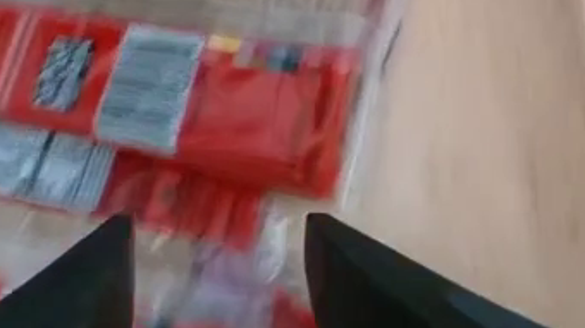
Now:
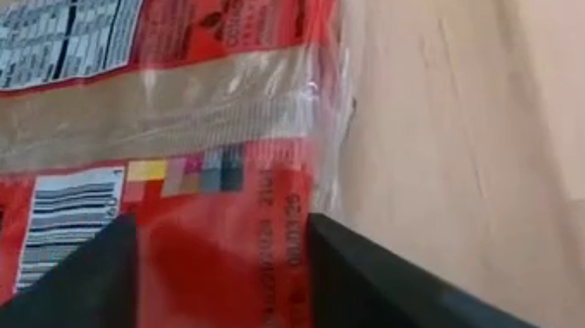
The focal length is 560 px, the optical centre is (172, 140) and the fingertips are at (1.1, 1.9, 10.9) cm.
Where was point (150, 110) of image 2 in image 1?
out of view
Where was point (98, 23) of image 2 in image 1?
out of view
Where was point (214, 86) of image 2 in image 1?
out of view
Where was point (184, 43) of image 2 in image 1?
out of view
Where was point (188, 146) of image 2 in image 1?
[259, 34]
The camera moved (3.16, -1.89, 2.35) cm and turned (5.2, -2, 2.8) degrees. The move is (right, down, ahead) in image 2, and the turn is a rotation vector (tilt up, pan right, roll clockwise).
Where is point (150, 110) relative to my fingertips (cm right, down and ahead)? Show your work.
Match in image 1: out of view, so can't triangulate
Depth ≈ 14.0 cm
Right of the camera = (x - centre x) · depth / focal length = (150 - 172) · 14.0 / 560 = -0.6 cm
Down from the camera = (y - centre y) · depth / focal length = (110 - 140) · 14.0 / 560 = -0.8 cm
Offset = (right, down, depth) - fingertips = (-0.6, -0.8, 14.0) - (1.1, 1.9, 10.9) = (-1.7, -2.7, 3.1) cm
Between the fingers? no
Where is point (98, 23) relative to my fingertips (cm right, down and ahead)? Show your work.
Match in image 1: out of view, so can't triangulate
Depth ≈ 15.9 cm
Right of the camera = (x - centre x) · depth / focal length = (98 - 172) · 15.9 / 560 = -2.1 cm
Down from the camera = (y - centre y) · depth / focal length = (23 - 140) · 15.9 / 560 = -3.3 cm
Offset = (right, down, depth) - fingertips = (-2.1, -3.3, 15.9) - (1.1, 1.9, 10.9) = (-3.2, -5.2, 5.0) cm
Between the fingers? no
